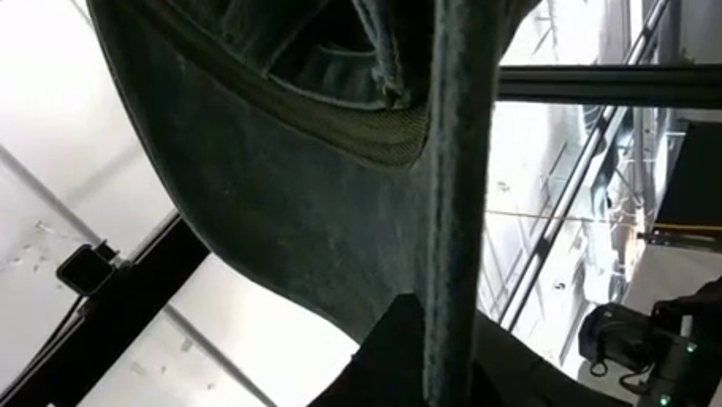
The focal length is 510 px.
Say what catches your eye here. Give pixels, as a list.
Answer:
- hat [281, 114]

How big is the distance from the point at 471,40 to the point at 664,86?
1.820ft

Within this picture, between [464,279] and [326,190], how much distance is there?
0.289ft

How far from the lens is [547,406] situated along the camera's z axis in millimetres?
59

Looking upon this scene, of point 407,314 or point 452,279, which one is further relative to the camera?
point 407,314

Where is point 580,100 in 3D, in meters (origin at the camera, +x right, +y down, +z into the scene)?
(0.252, -0.118, 0.578)

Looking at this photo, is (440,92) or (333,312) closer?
(440,92)

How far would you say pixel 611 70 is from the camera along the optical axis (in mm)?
550

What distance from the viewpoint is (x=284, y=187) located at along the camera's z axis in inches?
6.39

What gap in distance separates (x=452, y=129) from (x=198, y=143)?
127 millimetres

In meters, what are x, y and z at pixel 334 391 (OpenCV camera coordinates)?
(-0.003, 0.024, 0.064)

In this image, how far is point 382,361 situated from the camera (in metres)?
0.071

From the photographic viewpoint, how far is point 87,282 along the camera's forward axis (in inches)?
24.47

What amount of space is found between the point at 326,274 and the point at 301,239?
0.55 inches

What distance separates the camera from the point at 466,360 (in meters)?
0.070

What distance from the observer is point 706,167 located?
2.641 m

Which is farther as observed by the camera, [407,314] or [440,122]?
[407,314]

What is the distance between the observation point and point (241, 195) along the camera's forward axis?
17.3 centimetres
